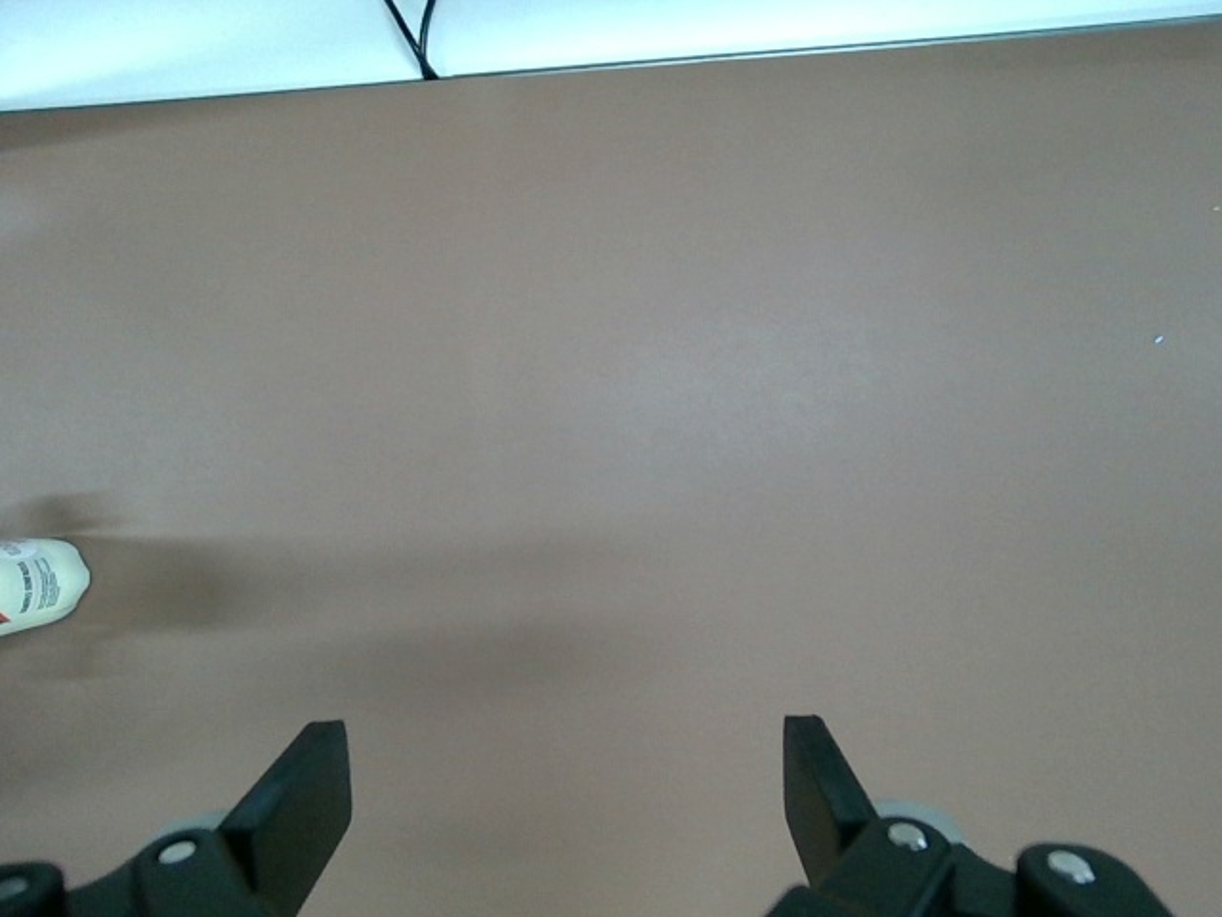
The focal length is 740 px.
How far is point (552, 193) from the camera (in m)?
0.623
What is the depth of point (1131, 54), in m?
0.612
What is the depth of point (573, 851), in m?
0.631
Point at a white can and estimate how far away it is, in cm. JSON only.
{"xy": [44, 574], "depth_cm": 55.5}
